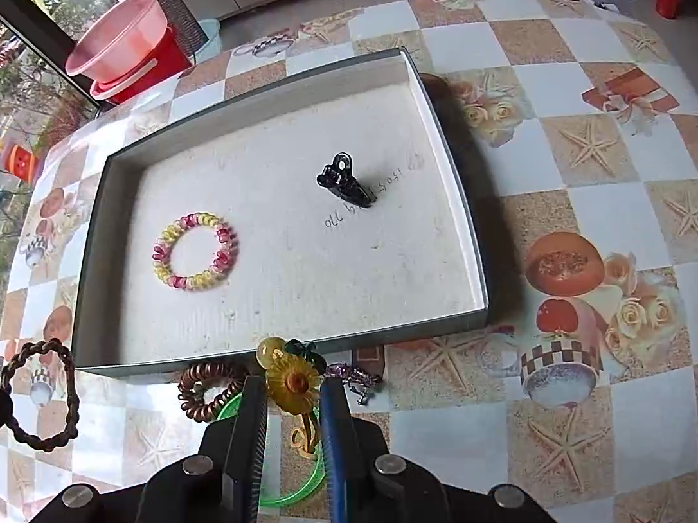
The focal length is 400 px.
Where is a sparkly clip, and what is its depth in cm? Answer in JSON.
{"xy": [334, 178], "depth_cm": 24.8}
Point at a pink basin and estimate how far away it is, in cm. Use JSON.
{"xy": [134, 24], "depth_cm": 85.9}
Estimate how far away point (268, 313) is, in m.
0.257
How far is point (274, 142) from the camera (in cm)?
30.6
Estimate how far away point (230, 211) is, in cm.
29.7
